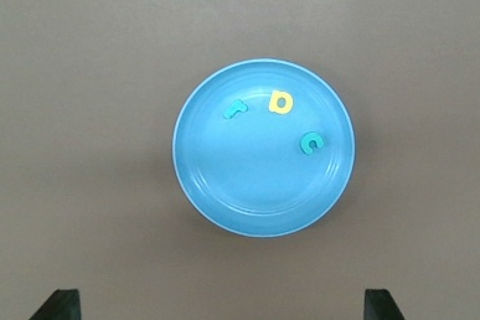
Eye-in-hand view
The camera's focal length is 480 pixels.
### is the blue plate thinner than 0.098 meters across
No.

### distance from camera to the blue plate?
About 0.539 meters.

